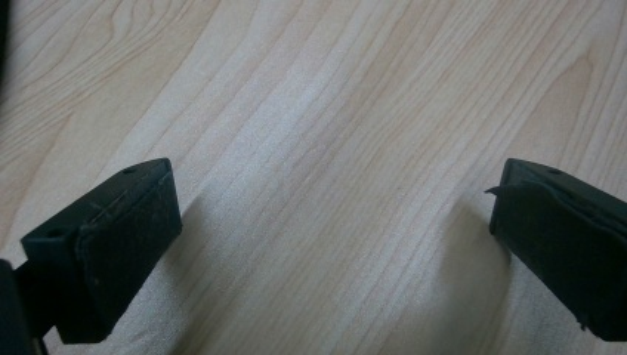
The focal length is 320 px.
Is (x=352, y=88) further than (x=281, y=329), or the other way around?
(x=352, y=88)

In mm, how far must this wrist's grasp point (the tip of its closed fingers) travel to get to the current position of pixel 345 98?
30

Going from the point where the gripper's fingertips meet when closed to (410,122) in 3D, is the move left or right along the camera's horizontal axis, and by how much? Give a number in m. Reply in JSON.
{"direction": "right", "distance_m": 0.023}

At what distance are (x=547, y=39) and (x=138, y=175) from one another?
0.151 meters

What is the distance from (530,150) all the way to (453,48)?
4.7 cm

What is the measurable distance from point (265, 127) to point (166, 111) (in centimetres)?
3.5

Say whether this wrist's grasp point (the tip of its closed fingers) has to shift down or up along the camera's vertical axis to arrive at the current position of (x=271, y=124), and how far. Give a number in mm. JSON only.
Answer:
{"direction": "up", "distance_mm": 20}

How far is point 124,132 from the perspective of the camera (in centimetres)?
10.7

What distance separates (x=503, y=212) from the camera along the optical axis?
8.2cm

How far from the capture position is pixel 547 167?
0.253 ft

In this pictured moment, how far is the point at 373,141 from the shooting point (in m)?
0.106

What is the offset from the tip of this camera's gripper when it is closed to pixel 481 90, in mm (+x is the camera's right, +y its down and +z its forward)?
(50, -33, 3)

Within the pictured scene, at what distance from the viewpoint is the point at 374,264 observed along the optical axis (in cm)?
9.1

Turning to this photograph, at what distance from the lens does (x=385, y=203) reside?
0.322 ft

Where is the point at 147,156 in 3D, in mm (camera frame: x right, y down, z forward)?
(-54, -7, 104)

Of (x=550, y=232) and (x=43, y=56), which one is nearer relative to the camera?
(x=550, y=232)

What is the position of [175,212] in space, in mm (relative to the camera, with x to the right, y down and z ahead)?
(-37, 9, 85)

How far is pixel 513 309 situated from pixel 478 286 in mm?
11

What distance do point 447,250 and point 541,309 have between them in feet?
0.094

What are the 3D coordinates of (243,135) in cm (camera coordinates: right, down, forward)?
(-2.3, -1.4, 10.7)

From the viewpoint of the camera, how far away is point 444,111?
11.1 centimetres

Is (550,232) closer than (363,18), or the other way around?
(550,232)

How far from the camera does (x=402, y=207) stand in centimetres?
9.8

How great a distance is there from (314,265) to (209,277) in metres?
0.030

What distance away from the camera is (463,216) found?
0.097m
